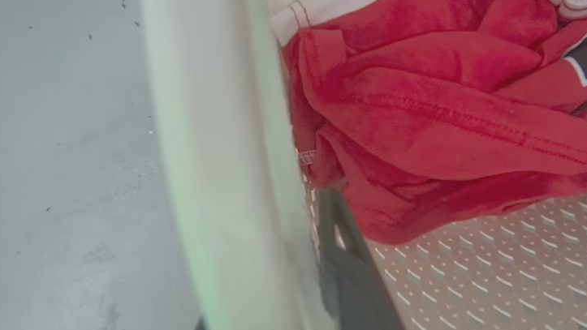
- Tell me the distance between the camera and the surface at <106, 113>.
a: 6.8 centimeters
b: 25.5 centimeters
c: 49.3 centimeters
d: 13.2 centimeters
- b
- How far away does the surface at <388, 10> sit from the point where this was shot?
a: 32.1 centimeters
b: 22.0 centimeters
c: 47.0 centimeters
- b
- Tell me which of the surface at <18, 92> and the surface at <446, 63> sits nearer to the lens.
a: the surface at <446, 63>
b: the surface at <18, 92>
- a
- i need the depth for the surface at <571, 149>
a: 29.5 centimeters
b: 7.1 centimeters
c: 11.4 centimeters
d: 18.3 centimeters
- d
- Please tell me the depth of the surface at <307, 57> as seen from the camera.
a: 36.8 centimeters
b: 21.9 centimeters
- b
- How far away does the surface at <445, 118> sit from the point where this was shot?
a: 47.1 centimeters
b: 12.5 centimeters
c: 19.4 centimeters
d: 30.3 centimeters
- c
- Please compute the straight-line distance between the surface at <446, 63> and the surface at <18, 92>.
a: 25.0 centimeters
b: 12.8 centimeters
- a
